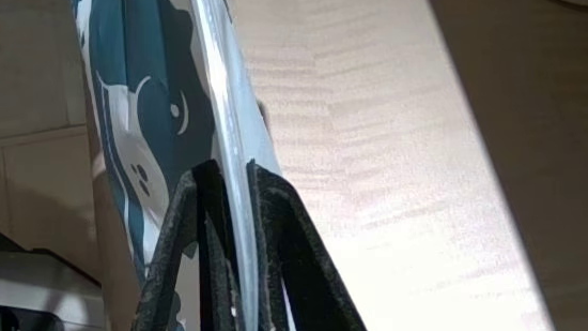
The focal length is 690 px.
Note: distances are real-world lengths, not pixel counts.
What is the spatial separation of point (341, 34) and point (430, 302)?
0.164 m

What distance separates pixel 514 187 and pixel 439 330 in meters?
0.091

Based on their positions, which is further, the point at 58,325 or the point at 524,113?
the point at 58,325

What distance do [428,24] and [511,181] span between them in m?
0.107

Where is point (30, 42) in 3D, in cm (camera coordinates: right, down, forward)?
(-50.4, -23.8, 127.5)

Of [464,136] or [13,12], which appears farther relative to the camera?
[13,12]

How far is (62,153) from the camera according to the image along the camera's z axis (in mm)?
1174

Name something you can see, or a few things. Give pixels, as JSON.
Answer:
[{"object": "bag", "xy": [128, 35]}]

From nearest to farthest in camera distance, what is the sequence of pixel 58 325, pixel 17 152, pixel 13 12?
pixel 58 325
pixel 17 152
pixel 13 12

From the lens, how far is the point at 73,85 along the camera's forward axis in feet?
4.124

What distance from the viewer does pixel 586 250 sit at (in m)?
0.369

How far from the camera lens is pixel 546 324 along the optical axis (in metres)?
0.346

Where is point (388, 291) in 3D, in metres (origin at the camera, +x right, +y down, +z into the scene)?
(0.044, 0.061, 0.341)

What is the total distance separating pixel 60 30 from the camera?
130.6 centimetres

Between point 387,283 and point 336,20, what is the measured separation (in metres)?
0.162

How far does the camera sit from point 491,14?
439mm

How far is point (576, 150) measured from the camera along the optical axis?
399mm

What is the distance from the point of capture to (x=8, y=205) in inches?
43.61
